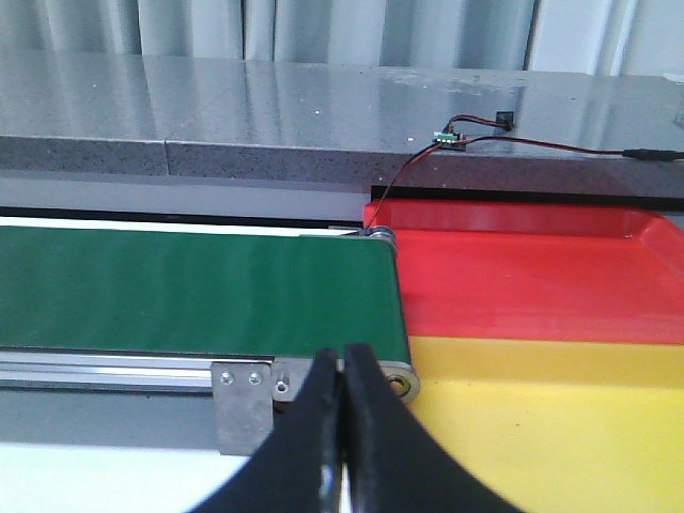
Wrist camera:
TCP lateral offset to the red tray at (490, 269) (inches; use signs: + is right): 5.7
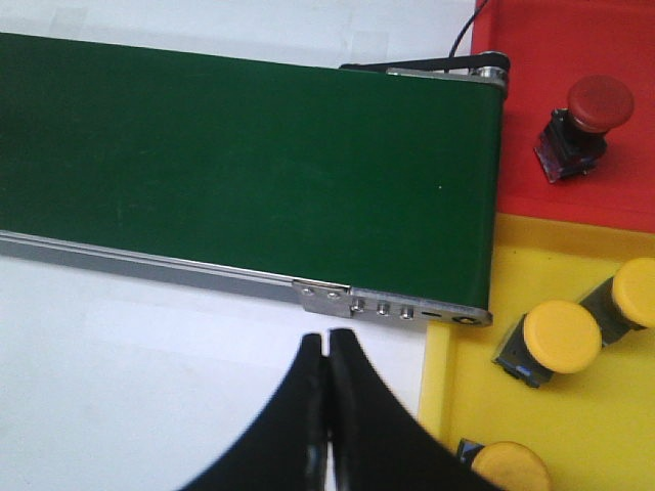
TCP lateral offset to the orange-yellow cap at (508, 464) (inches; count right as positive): 3.3
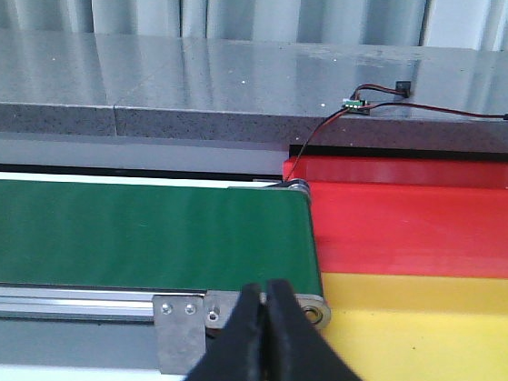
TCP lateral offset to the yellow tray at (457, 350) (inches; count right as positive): 5.6
